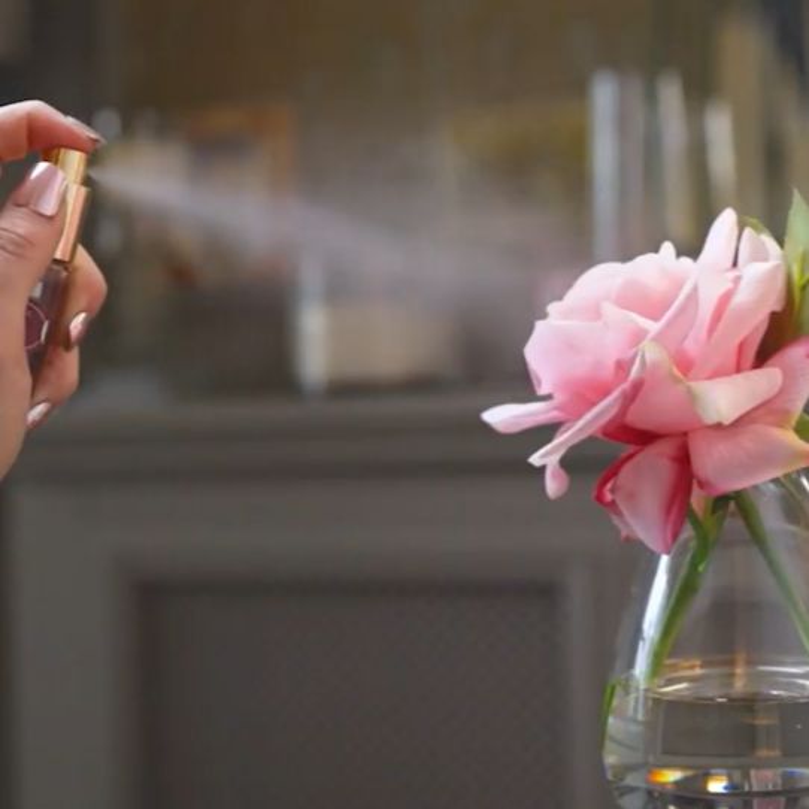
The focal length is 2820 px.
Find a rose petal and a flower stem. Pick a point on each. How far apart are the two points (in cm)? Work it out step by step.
Rose petal: at (741, 318), depth ≈ 70.0 cm
Flower stem: at (685, 587), depth ≈ 72.3 cm
Gap in the image plane ≈ 6.9 cm
Depth gap = 72.3 − 70.0 = 2.3 cm
Distance = √(gap in the image plane² + depth gap²) = √(6.9² + 2.3²) = 7.3 cm
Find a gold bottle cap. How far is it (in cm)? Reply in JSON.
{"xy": [70, 199], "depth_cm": 78.1}
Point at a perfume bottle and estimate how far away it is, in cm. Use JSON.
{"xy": [61, 260], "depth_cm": 79.6}
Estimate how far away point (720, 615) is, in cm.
71.8
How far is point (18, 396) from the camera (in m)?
0.778
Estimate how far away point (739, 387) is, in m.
0.690
